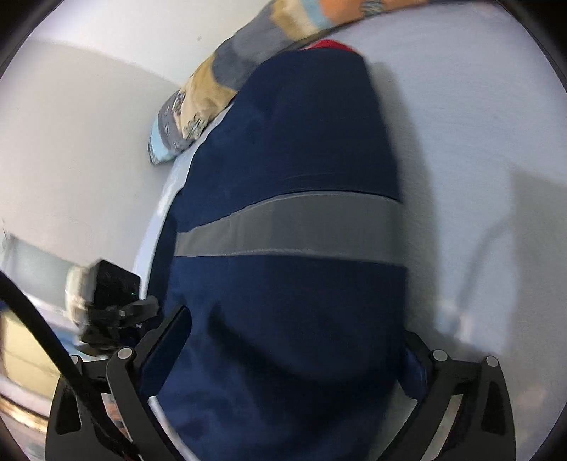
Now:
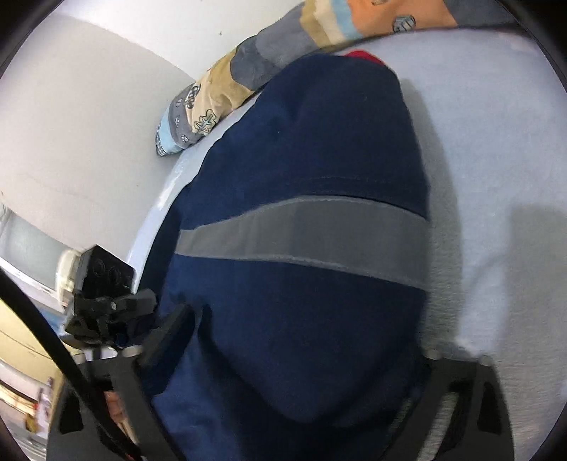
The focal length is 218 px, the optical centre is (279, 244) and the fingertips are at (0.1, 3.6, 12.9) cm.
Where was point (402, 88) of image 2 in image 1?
[374, 73]
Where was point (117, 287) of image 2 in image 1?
[125, 296]
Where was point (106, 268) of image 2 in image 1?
[113, 279]
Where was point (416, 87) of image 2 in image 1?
[388, 68]
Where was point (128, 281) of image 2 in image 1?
[135, 288]
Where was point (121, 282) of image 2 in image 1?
[129, 290]
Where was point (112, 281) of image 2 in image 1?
[120, 291]
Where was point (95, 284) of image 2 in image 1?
[105, 295]
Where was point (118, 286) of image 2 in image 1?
[126, 294]
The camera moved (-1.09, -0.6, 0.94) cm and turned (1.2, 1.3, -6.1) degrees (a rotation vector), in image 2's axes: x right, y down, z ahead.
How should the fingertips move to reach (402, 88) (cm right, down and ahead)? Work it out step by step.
Match in image 1: (374, 73)
Lens distortion: too large to triangulate
Estimated depth: about 15.0 cm
Right of the camera: about 12.3 cm
Down from the camera: about -15.6 cm
From the fingertips = (right, down, depth) - fingertips = (12.3, -15.6, 15.0) - (0.1, 3.6, 12.9) = (12.2, -19.2, 2.1) cm
Between the fingers? no
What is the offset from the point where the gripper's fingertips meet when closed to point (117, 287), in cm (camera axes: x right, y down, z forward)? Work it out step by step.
Match in image 1: (125, 296)
Lens distortion: too large to triangulate
Estimated depth: about 20.8 cm
Right of the camera: about -19.7 cm
Down from the camera: about 5.3 cm
From the fingertips = (right, down, depth) - fingertips = (-19.7, 5.3, 20.8) - (0.1, 3.6, 12.9) = (-19.8, 1.7, 7.9) cm
Between the fingers? no
